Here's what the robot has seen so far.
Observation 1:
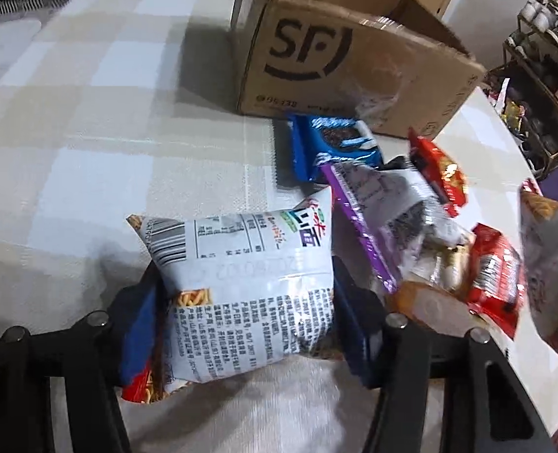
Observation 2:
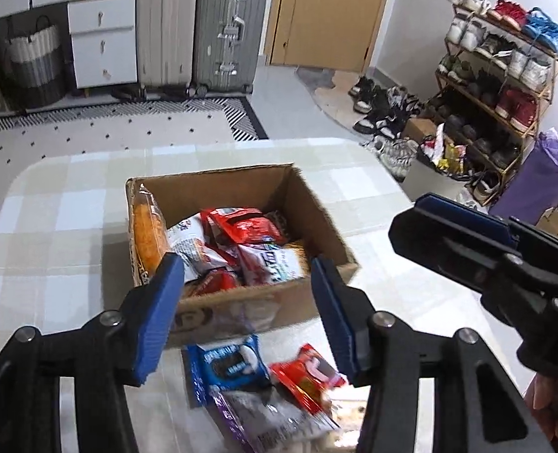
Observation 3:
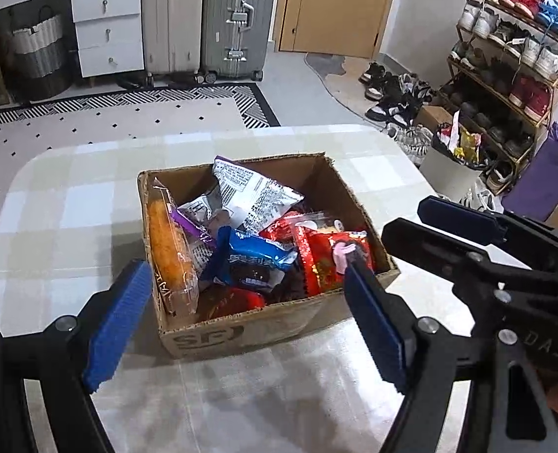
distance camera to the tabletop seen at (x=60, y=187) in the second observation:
17.9 in
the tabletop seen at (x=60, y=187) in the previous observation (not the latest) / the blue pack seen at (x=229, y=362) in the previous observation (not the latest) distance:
17.1 in
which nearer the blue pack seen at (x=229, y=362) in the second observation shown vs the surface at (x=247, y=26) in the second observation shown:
The blue pack seen at (x=229, y=362) in the second observation shown
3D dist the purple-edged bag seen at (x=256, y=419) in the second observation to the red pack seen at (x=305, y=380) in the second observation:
2.9 in
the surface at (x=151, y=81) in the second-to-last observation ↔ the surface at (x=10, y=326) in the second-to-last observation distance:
73.9 in
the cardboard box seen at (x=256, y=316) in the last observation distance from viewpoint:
9.9 in
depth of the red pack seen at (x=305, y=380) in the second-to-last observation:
12.9 in
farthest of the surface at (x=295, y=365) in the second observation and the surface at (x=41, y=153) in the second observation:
The surface at (x=41, y=153) in the second observation
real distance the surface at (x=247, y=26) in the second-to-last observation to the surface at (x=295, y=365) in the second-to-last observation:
75.8 in
